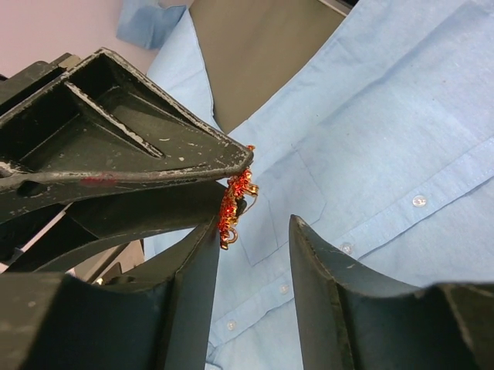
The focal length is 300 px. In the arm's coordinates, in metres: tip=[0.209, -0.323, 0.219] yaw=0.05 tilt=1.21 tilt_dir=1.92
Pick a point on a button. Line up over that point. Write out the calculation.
Button: at (419, 200)
Spot straight below the gripper: (379, 241)
Offset right in the picture: about 0.040 m
Offset up in the picture: about 0.036 m
Picture right, in the arm's axes = (cos(yaw), sin(yaw)) = (cos(0.05), sin(0.05)) = (0.999, 0.050)
Picture up, in the arm's axes = (-sin(yaw), cos(yaw)) = (-0.050, 0.999)
Move = offset right * picture right + offset up * picture up = 0.040 * (0.999, 0.050) + 0.036 * (-0.050, 0.999) = (0.038, 0.038) m
Goal = tip + move = (0.209, -0.323) + (0.038, 0.038) = (0.247, -0.285) m
Distance to move = sqrt(0.038^2 + 0.038^2) = 0.054 m
Lined up before the move (within 0.02 m)? 0.054 >= 0.02, so no
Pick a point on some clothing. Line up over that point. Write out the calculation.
Clothing: at (374, 142)
Spot straight below the gripper: (379, 241)
Offset right in the picture: about 0.005 m
Offset up in the picture: about 0.103 m
Picture right, in the arm's axes = (cos(yaw), sin(yaw)) = (cos(0.05), sin(0.05)) = (0.999, 0.050)
Picture up, in the arm's axes = (-sin(yaw), cos(yaw)) = (-0.050, 0.999)
Move = offset right * picture right + offset up * picture up = 0.005 * (0.999, 0.050) + 0.103 * (-0.050, 0.999) = (0.000, 0.103) m
Goal = tip + move = (0.209, -0.323) + (0.000, 0.103) = (0.209, -0.220) m
Distance to move = sqrt(0.000^2 + 0.103^2) = 0.103 m
Lined up before the move (within 0.02 m)? 0.103 >= 0.02, so no
